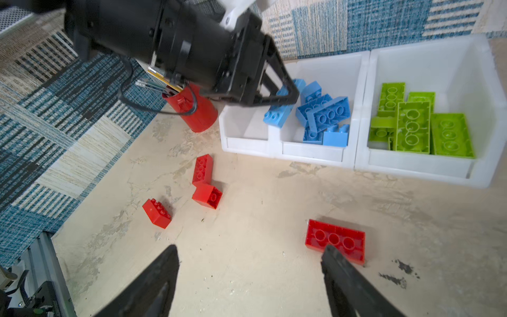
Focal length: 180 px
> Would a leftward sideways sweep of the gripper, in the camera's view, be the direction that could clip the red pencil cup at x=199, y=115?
yes
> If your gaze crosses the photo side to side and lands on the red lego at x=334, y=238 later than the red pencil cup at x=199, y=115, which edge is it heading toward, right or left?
right
